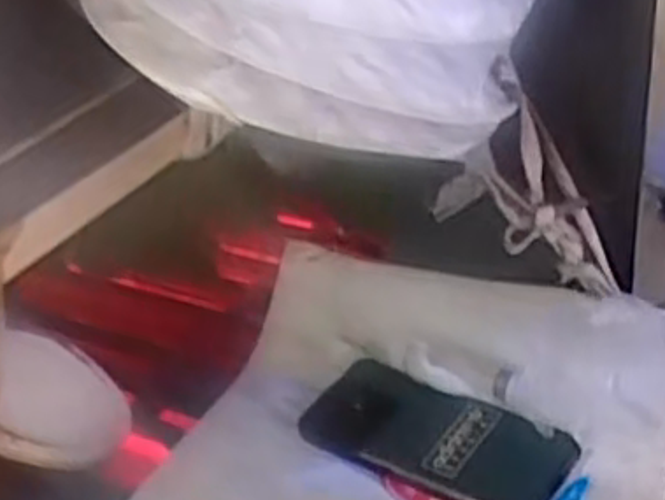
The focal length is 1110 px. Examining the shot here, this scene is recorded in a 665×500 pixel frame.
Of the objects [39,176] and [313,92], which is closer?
[313,92]

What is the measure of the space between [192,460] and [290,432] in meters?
0.065

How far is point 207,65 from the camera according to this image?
48.8 cm

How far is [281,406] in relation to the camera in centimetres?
73.2

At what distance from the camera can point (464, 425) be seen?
68.7 centimetres

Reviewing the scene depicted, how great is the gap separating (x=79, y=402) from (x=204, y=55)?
370 mm

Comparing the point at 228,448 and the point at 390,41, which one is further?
the point at 228,448

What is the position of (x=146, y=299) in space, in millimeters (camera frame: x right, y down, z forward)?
(-149, 40, 901)

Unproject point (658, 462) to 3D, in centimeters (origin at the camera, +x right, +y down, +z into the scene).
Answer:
(19.9, 13.0, 66.5)

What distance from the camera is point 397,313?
767mm

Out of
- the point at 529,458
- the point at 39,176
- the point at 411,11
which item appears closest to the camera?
the point at 411,11

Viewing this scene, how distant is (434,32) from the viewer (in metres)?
0.478

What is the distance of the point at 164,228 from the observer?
34.34 inches

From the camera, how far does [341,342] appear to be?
2.539ft

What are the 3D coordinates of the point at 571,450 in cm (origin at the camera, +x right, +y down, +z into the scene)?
(14.3, 12.0, 65.7)

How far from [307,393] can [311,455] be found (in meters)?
0.062

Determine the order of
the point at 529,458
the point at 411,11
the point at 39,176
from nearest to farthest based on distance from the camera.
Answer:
the point at 411,11, the point at 39,176, the point at 529,458

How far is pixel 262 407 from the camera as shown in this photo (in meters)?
0.731

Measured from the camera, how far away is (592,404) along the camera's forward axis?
664 millimetres

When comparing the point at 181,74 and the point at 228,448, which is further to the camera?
the point at 228,448

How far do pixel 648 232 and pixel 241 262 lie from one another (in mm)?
352

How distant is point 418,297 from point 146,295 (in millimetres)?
249

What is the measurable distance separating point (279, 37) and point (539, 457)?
31.6 cm
